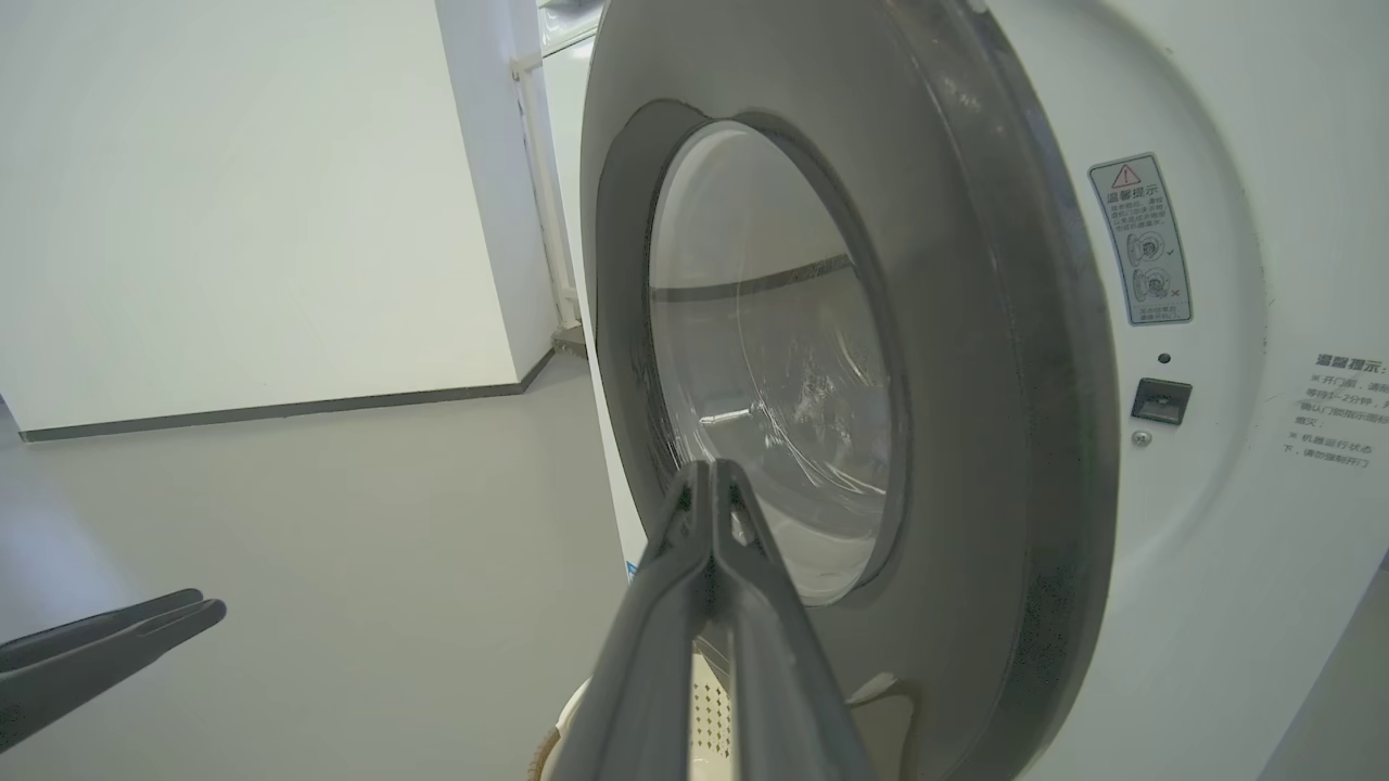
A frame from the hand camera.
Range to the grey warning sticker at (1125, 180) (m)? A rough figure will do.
0.23 metres
